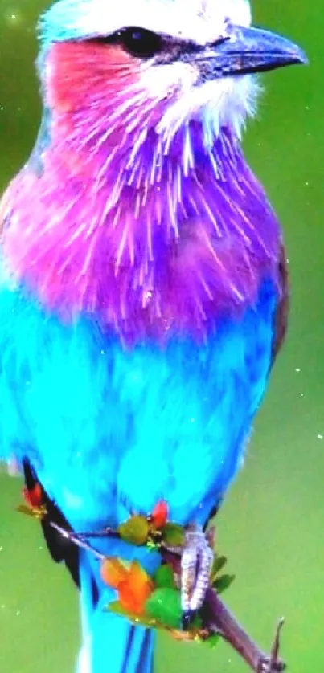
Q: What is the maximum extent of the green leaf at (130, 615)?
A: 1.6 cm
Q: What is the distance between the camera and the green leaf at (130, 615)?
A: 50.4 cm
